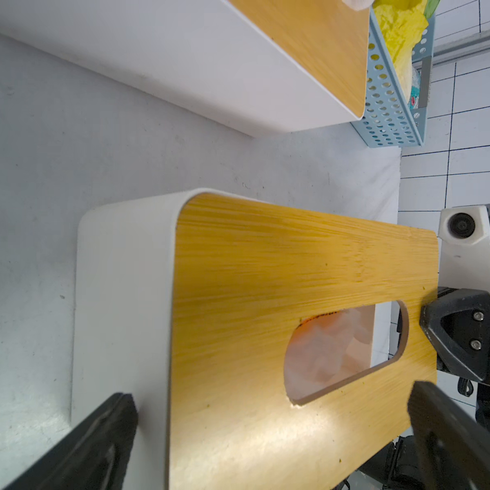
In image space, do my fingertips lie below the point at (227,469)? No.
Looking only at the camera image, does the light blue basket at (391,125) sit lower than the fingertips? No.
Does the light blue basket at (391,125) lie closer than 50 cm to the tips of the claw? Yes.
